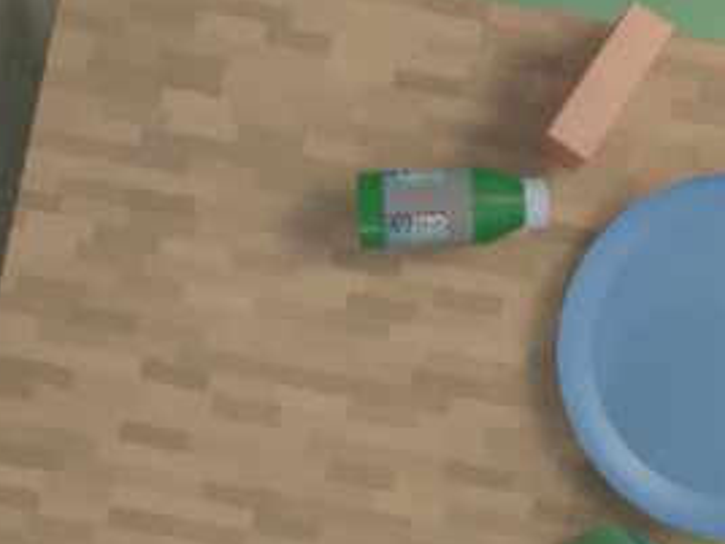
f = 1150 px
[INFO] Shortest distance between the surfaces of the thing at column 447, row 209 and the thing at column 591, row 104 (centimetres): 1.6 cm
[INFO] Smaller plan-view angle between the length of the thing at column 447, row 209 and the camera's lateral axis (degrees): 3°
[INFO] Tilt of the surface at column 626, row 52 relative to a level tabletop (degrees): 0°
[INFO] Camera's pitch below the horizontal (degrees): 88°
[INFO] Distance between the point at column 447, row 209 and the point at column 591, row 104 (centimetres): 10.1 cm
